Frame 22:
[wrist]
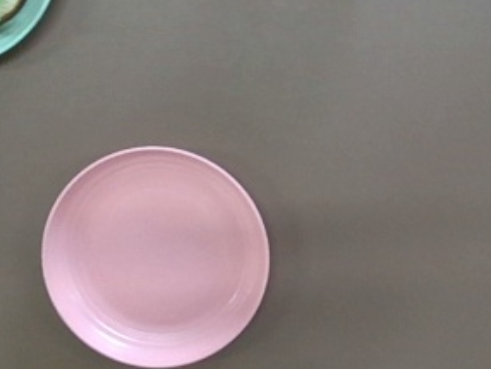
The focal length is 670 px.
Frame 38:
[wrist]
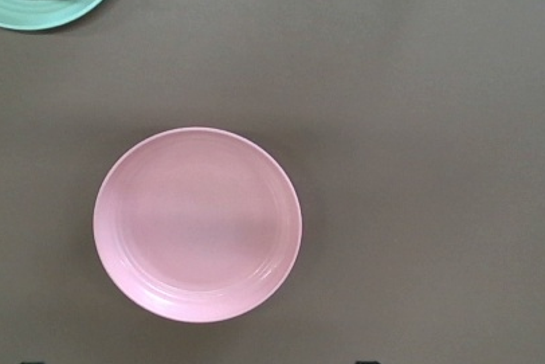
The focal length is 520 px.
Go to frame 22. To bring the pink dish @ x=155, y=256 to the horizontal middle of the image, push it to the right.
